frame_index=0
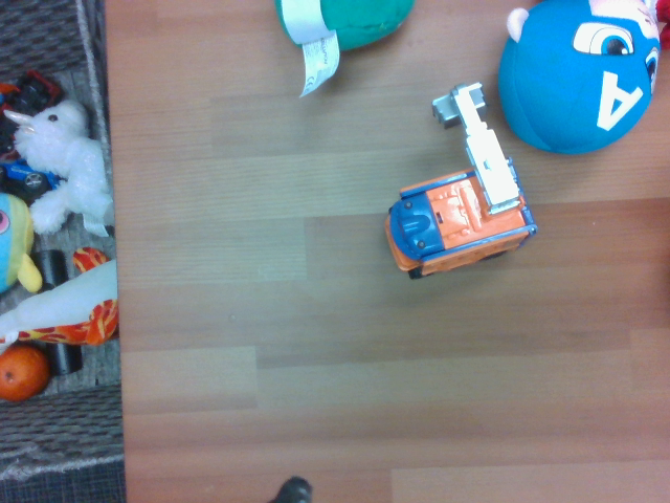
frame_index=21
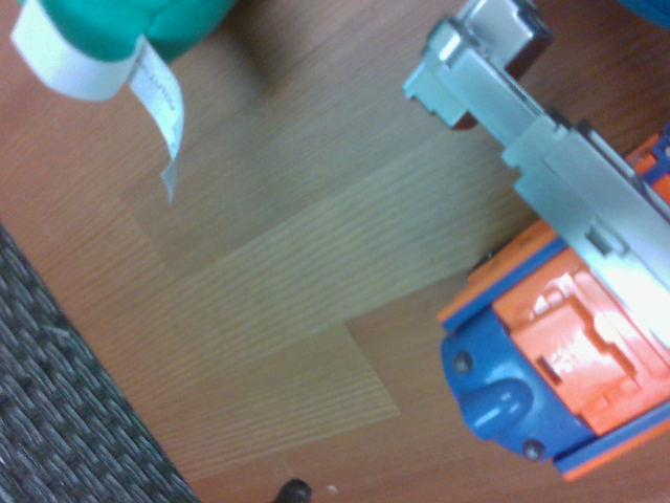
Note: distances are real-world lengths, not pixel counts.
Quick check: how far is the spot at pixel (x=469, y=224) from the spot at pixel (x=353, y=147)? Roughly 4.5 centimetres.
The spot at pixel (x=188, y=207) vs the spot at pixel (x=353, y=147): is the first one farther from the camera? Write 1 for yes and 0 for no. 1
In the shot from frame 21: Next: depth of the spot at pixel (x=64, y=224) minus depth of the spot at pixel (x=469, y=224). About 6.7 centimetres further away.
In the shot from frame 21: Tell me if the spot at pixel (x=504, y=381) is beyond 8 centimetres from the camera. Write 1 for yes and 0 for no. 1
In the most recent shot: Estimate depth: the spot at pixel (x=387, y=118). Around 20.3 centimetres.
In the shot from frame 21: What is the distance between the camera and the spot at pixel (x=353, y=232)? 22.1 centimetres, roughly.
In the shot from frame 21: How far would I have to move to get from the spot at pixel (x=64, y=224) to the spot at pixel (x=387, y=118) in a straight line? Around 15.1 centimetres, point to point.
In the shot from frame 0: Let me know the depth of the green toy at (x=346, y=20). That's 39.4 centimetres.
